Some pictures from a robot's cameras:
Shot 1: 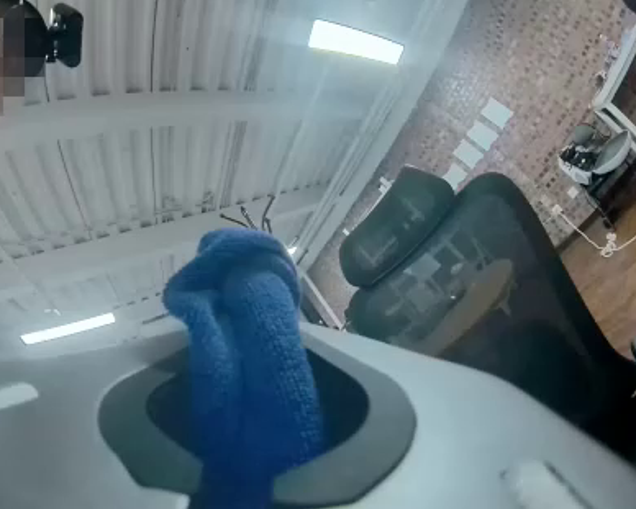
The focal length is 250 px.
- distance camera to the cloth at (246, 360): 8.0 centimeters
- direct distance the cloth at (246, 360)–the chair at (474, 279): 57.7 centimeters
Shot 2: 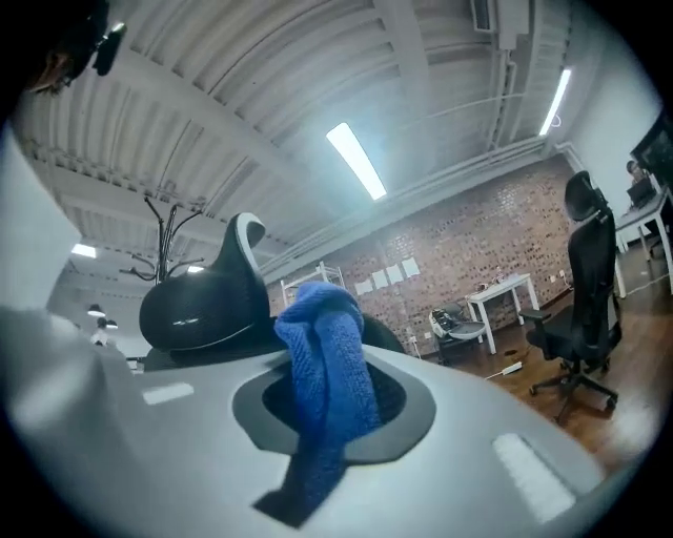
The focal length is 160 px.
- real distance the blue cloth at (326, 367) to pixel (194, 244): 383.3 centimeters
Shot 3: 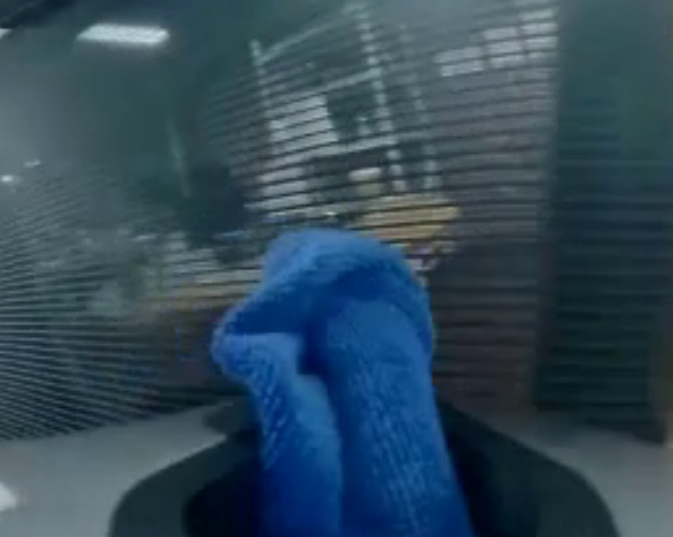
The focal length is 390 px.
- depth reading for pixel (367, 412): 8.2 centimeters
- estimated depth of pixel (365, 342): 8.6 centimeters
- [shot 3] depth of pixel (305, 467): 7.8 centimeters
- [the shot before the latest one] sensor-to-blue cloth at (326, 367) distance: 7.8 centimeters
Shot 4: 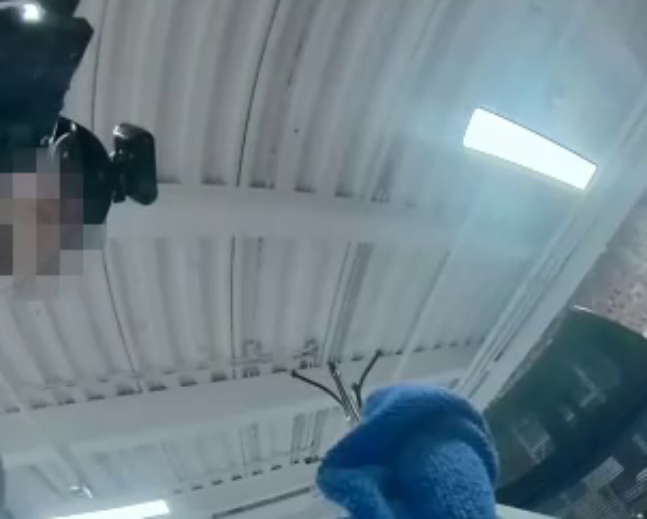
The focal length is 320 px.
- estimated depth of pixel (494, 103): 196.9 centimeters
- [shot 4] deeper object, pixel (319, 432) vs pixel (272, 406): pixel (319, 432)
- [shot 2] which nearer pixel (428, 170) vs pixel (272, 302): pixel (428, 170)
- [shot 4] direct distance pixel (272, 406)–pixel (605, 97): 375.3 centimeters
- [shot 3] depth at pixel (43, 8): 21.9 centimeters
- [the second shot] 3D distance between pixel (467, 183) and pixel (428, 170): 73.9 centimeters
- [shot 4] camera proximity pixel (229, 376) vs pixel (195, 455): pixel (229, 376)
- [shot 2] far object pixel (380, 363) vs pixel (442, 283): pixel (442, 283)
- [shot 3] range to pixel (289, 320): 8.9 centimeters
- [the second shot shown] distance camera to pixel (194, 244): 254.7 centimeters
